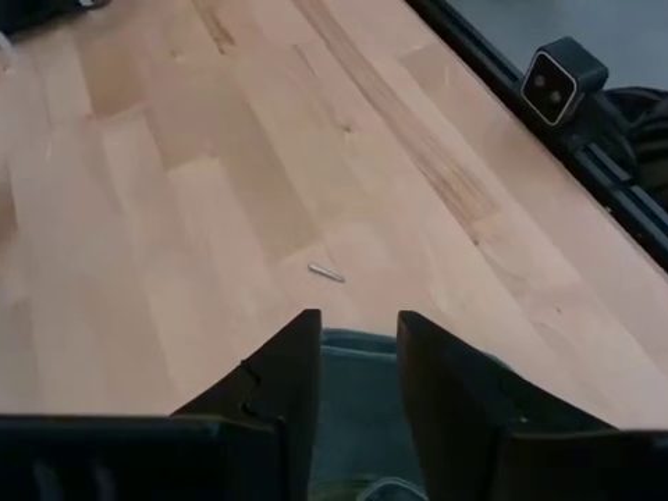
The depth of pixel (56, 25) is 0.528 m.
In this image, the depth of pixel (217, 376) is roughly 0.311 m.
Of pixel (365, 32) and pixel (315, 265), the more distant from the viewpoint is pixel (365, 32).
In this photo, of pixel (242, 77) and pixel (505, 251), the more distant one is pixel (242, 77).
